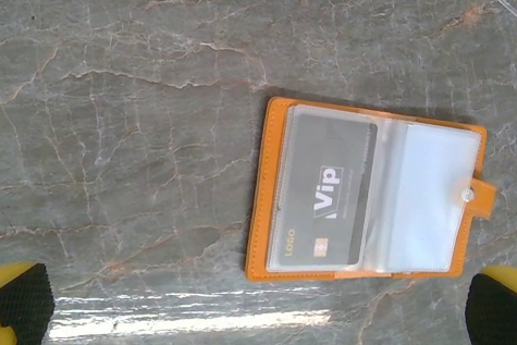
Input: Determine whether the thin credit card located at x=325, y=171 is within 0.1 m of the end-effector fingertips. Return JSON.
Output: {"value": false}
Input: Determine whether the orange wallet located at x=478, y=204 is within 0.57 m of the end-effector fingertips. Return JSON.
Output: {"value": true}
